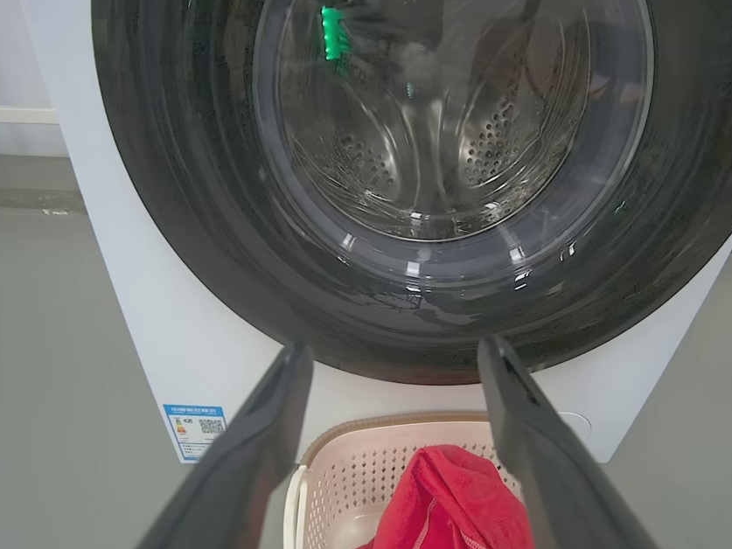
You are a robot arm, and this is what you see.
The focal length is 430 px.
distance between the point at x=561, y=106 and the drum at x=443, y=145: 94 millimetres.
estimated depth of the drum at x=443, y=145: 340 millimetres.
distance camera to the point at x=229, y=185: 322 millimetres.
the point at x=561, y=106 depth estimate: 310 millimetres.
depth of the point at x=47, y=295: 811 millimetres.
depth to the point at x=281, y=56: 298 millimetres.
